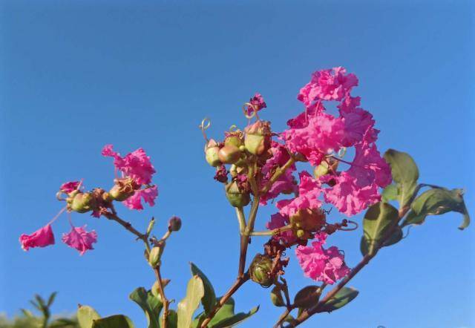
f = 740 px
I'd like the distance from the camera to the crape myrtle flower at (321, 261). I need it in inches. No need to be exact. 10 inches
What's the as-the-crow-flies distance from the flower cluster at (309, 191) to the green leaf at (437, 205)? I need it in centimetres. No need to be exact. 5 centimetres
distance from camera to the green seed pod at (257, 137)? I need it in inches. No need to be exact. 9 inches
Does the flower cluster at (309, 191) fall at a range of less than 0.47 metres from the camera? Yes
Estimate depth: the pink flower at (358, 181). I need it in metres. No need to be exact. 0.24 metres
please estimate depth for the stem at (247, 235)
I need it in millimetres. 239 millimetres
